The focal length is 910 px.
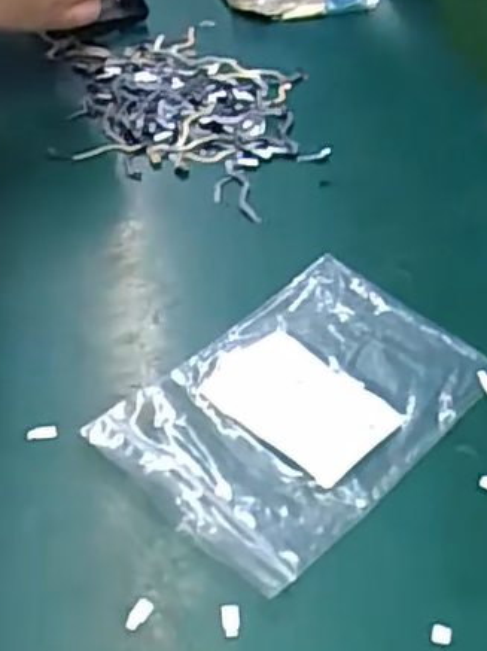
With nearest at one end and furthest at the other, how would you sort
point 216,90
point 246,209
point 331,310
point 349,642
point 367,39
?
point 349,642 → point 331,310 → point 246,209 → point 216,90 → point 367,39

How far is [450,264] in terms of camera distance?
0.452 m

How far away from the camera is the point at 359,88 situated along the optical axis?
1.867 feet

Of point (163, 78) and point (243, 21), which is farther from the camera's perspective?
point (243, 21)

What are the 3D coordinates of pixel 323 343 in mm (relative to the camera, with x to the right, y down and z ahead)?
(36, 8, 407)

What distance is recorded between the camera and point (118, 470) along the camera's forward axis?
13.74 inches

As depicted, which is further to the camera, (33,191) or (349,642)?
(33,191)

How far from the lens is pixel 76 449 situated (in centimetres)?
35.6

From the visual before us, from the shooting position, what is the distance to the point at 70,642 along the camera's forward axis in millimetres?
306

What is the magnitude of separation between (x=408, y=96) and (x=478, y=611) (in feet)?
1.121

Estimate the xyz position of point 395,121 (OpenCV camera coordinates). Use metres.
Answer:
(0.092, -0.123, 0.541)

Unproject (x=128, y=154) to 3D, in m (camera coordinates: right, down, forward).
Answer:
(-0.064, -0.096, 0.500)

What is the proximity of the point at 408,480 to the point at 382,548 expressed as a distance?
0.107 ft

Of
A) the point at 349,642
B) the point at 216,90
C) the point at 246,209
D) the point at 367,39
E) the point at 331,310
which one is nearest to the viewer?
the point at 349,642

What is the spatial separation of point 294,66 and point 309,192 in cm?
14.1

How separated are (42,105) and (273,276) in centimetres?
20.6

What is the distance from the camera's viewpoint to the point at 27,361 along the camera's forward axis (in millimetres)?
391

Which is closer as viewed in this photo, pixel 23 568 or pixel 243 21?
pixel 23 568

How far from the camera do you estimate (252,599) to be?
0.319 meters

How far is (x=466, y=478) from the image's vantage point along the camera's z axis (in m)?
0.362

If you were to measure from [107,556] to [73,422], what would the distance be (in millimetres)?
59

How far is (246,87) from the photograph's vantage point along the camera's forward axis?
1.813 feet

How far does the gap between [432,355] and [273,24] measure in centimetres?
32.1
